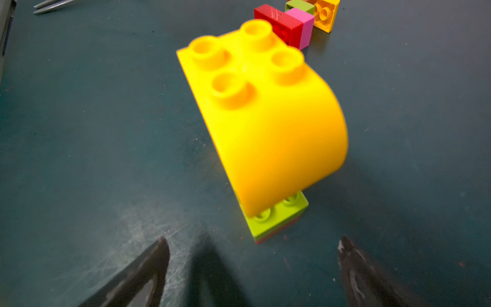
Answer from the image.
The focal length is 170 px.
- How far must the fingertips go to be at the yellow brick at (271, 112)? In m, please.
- 0.075 meters.
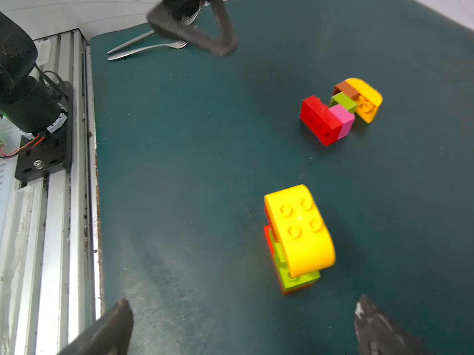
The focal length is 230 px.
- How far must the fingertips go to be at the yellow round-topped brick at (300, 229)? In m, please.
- 0.093 meters.
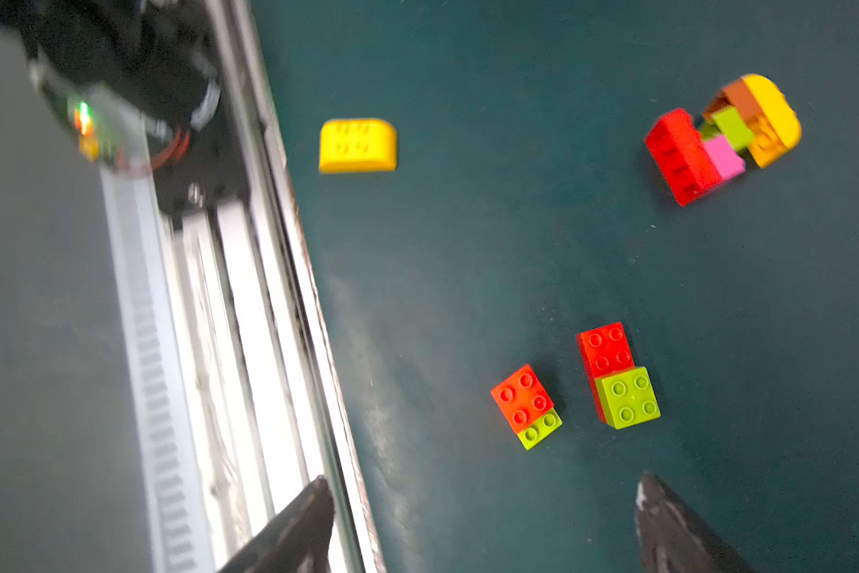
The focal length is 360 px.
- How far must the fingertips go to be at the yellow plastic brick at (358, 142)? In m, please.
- 0.285 meters.
